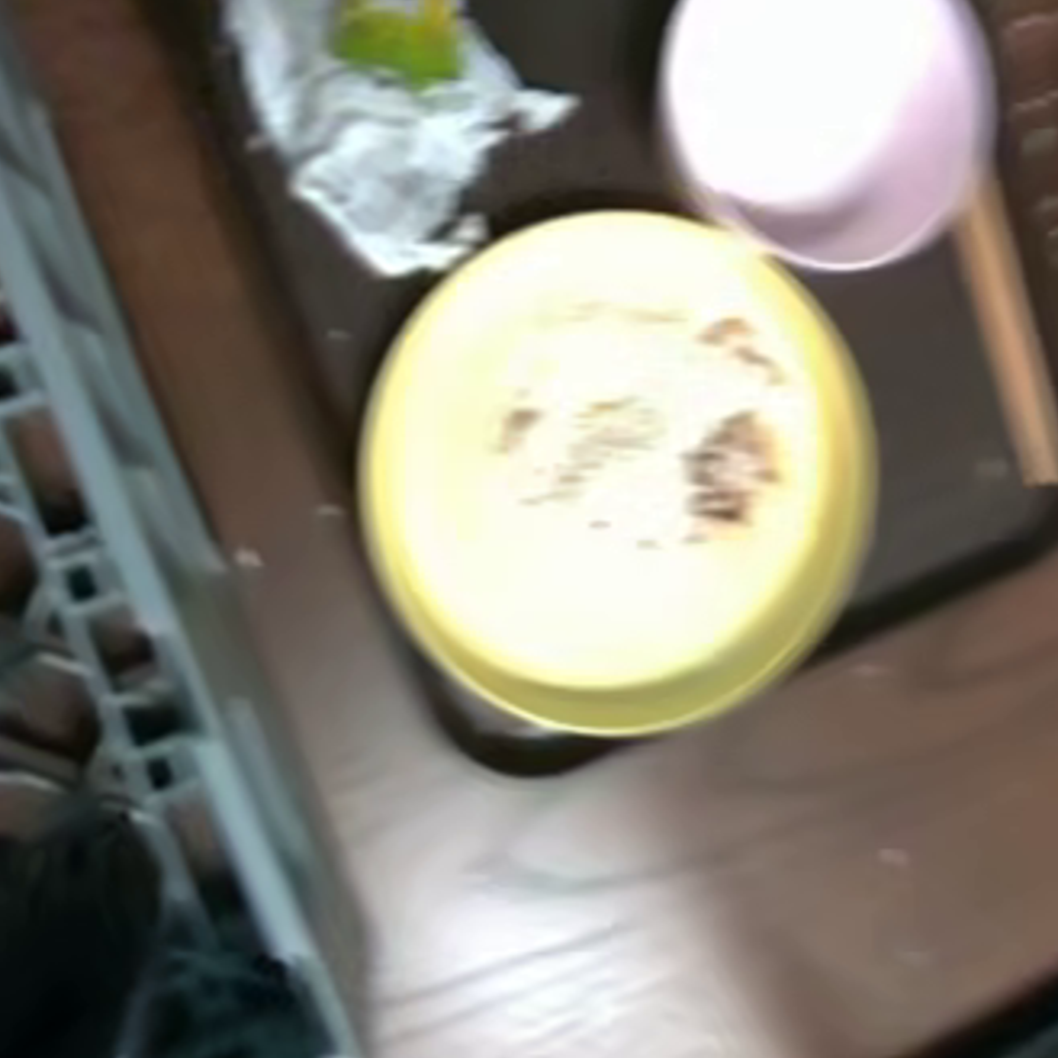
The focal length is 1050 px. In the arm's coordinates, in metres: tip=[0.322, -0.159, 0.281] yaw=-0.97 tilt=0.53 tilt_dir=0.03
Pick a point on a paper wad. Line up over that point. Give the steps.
Paper wad: pixel (371, 146)
Where the gripper would land: (373, 582)
Error right in the picture ≈ -0.005 m
Error up in the picture ≈ 0.144 m
Picture right, in the arm's axes = (cos(yaw), sin(yaw)) = (cos(-0.97), sin(-0.97)) = (0.565, -0.825)
Picture up, in the arm's axes = (-sin(yaw), cos(yaw)) = (0.825, 0.565)
Move = error right × picture right + error up × picture up = -0.005 × (0.565, -0.825) + 0.144 × (0.825, 0.565) = (0.116, 0.085) m
New position = tip + move = (0.322, -0.159) + (0.116, 0.085) = (0.438, -0.074) m
Distance to move = √(0.116² + 0.085²) = 0.144 m
Already lined up (within 0.02 m)? 0.144 ≥ 0.02, so no
